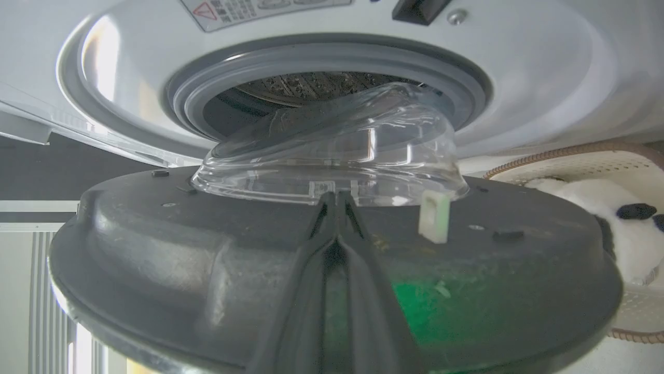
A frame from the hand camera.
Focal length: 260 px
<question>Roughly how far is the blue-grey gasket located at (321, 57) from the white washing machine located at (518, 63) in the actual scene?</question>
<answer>About 11.8 centimetres.</answer>
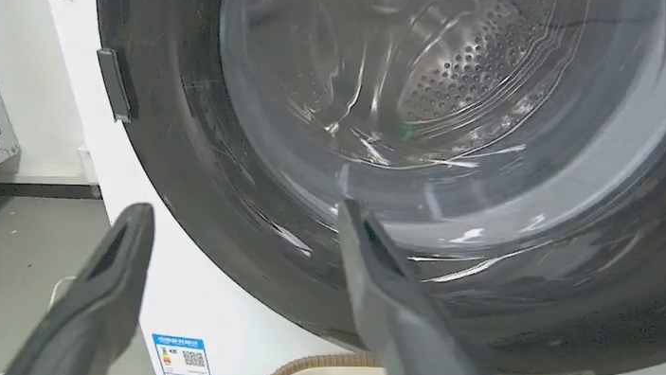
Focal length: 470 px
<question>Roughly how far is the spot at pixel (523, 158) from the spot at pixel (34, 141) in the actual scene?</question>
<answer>About 111.5 centimetres.</answer>
